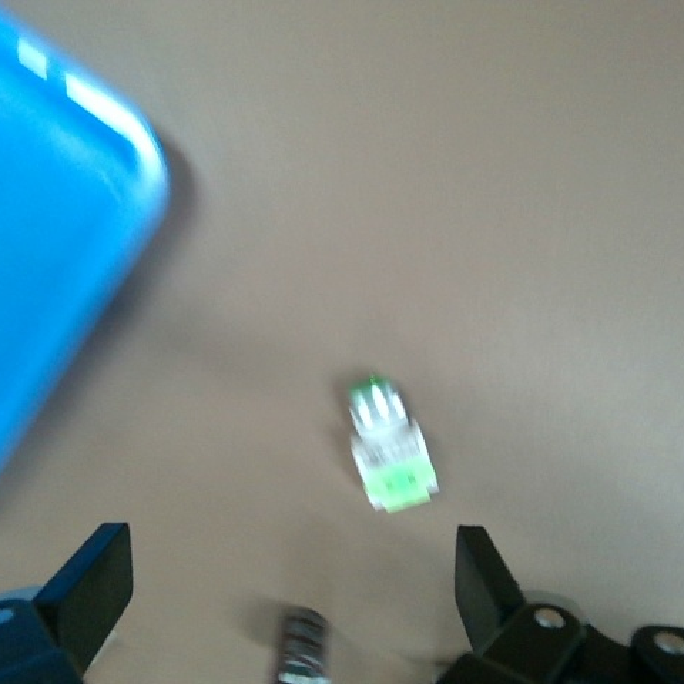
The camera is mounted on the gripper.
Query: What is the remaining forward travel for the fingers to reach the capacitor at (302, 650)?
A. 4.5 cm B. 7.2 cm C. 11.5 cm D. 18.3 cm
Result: C
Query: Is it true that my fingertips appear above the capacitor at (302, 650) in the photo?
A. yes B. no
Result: A
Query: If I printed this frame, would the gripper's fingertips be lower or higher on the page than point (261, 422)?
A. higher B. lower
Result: B
